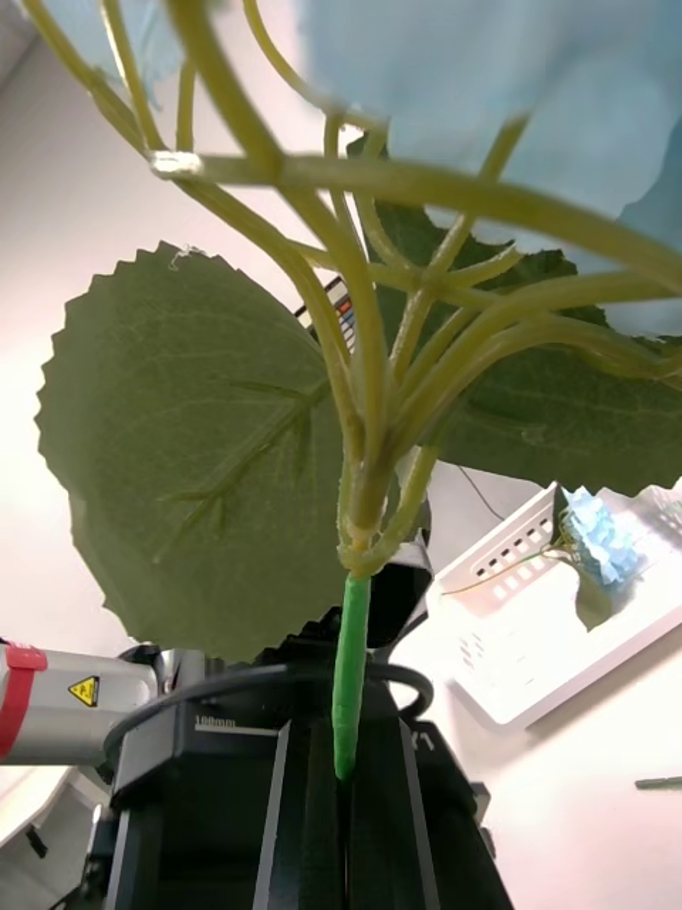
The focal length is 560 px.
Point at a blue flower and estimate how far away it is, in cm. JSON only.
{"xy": [597, 542], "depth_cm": 70.7}
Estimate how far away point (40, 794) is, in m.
2.447
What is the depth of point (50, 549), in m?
2.306
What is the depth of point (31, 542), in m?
2.318
